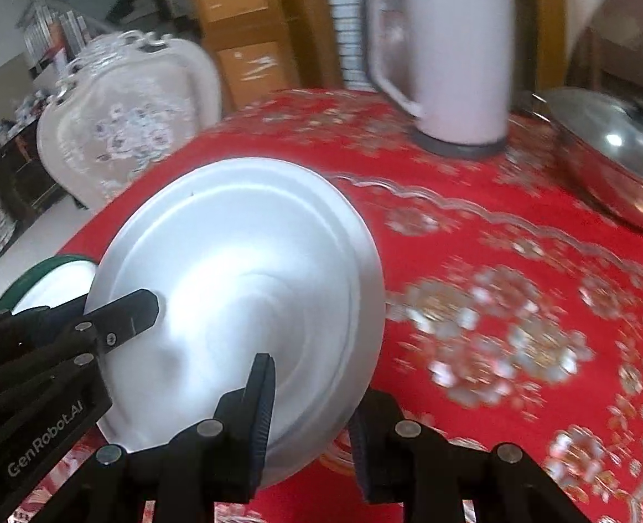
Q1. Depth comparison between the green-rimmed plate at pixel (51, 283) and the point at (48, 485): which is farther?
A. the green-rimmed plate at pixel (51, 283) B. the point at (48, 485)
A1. A

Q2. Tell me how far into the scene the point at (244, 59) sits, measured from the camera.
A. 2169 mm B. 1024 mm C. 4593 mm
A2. B

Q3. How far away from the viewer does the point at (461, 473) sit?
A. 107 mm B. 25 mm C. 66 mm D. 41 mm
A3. C

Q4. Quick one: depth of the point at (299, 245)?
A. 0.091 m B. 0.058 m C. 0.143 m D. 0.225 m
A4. C

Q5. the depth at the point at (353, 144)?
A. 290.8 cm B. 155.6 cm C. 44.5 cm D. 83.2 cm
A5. C

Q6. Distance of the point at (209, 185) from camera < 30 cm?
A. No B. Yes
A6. B

